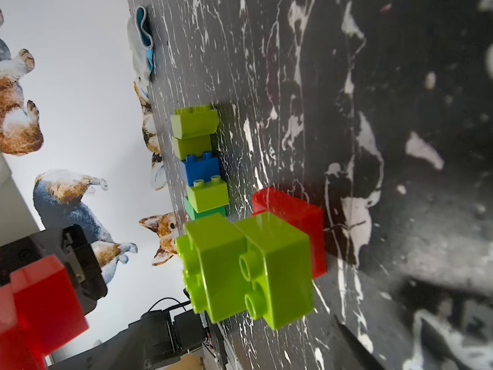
Operator: How far does the red lego brick @ <302, 214> sit to either side of the jaws?
Robot: Right 2.8cm.
Operator: Report the distance the red lego brick @ <302, 214> lies ahead of the fingertips along the gripper's heading.
Robot: ~3.8cm.
